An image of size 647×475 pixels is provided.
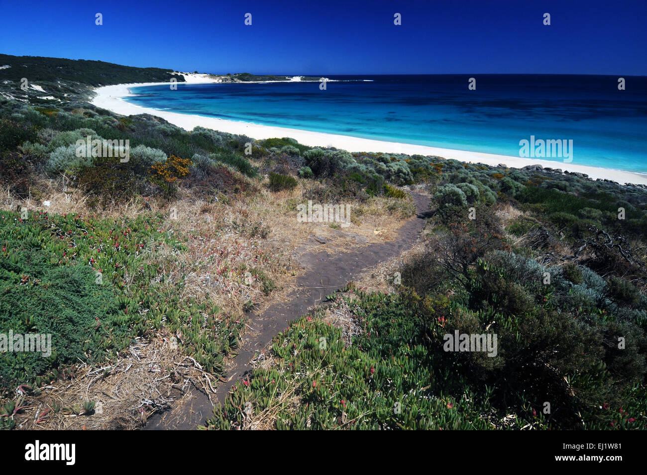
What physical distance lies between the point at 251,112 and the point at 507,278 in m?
51.1

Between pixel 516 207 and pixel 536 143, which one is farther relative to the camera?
pixel 536 143

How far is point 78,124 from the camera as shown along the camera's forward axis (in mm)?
11031

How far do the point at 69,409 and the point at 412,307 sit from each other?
429cm

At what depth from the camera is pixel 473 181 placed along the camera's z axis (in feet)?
47.6

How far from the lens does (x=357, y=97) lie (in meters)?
79.6

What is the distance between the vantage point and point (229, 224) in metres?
6.90

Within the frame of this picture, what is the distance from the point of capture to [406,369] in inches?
137

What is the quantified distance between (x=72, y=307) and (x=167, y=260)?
158 centimetres

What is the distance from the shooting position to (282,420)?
9.46ft

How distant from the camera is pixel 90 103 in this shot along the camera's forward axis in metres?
36.5

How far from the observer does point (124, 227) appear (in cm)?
557

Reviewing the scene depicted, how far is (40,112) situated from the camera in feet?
51.7

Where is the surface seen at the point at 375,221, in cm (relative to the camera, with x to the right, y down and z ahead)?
(171, -52, 961)

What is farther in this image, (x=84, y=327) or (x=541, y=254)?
(x=541, y=254)

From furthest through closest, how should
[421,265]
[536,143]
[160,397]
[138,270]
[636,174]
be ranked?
[536,143] → [636,174] → [421,265] → [138,270] → [160,397]

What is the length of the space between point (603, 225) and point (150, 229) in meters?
13.3

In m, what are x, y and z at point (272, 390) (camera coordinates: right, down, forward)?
(-0.57, 1.69, 3.26)

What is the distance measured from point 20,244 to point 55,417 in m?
2.71

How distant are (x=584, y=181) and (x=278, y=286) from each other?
2470 centimetres

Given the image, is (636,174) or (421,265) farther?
(636,174)

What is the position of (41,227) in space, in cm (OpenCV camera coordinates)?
(-453, -16, 470)
